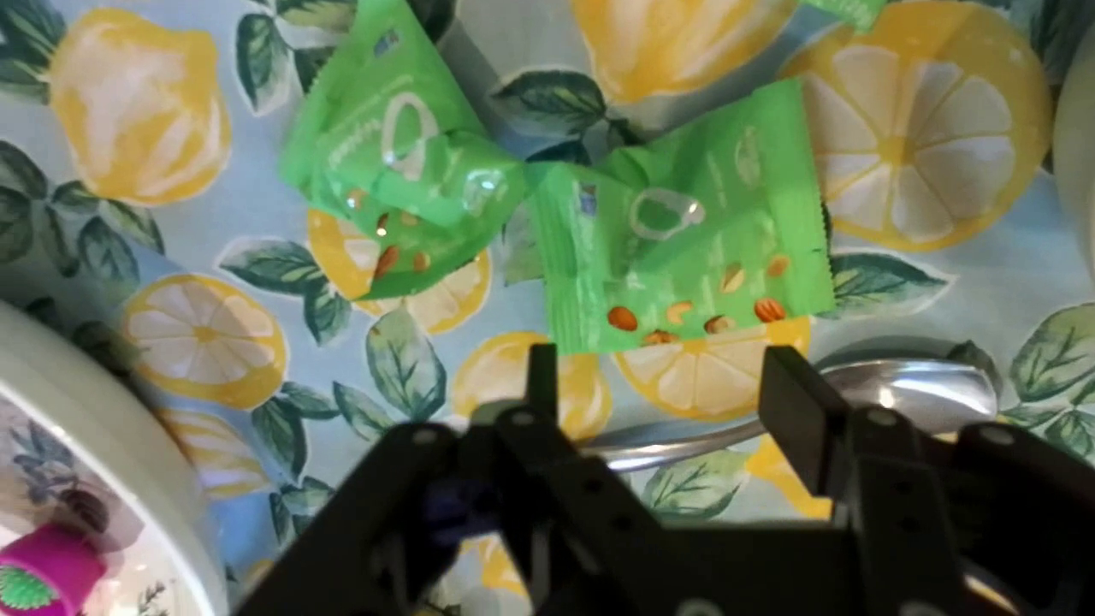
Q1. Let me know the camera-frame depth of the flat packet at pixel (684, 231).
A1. 7.8 inches.

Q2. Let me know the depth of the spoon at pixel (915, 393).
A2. 8.7 inches.

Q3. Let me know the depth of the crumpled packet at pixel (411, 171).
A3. 7.5 inches.

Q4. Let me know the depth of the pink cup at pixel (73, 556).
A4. 14.2 inches.

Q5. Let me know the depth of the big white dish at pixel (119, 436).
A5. 9.9 inches.

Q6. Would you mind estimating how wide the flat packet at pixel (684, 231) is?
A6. 3.6 inches.

